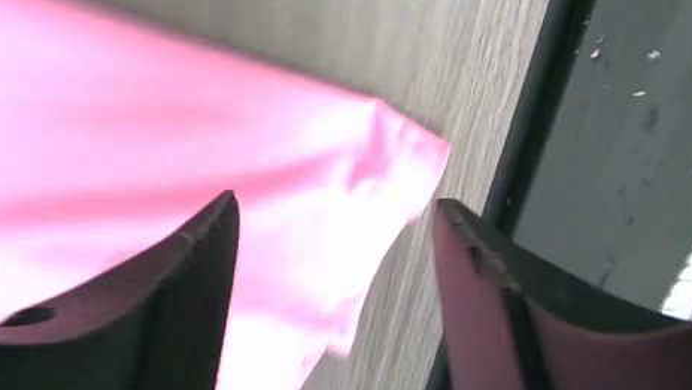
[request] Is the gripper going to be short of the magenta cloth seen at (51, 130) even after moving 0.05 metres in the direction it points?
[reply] Yes.
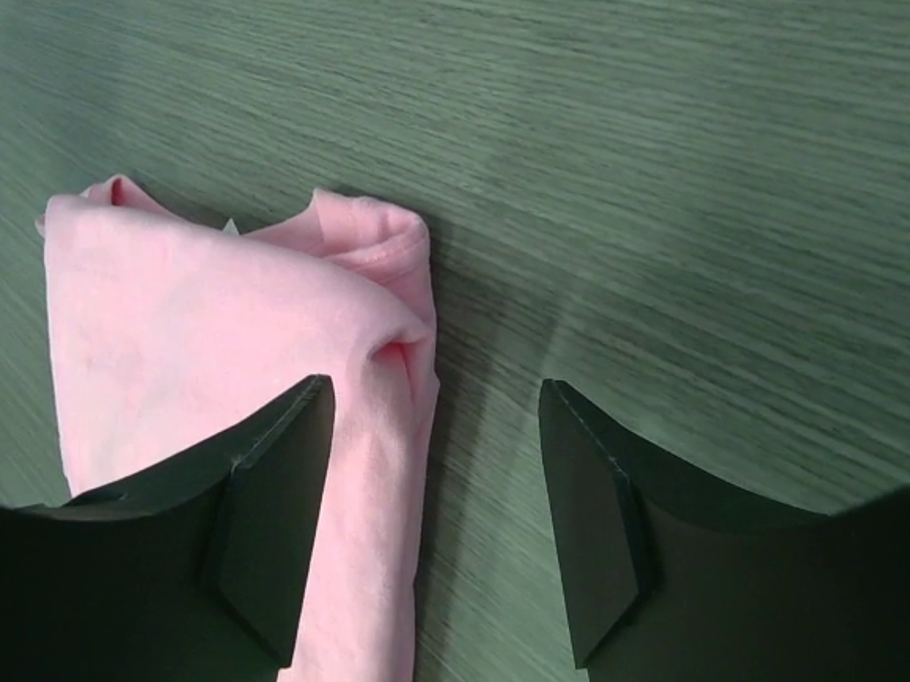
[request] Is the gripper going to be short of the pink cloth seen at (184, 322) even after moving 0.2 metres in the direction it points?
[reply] No.
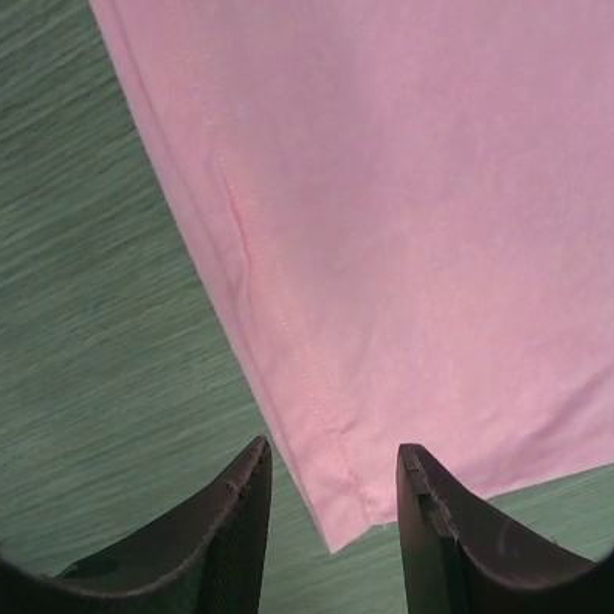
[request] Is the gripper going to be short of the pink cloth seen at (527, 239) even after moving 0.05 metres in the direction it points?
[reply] Yes.
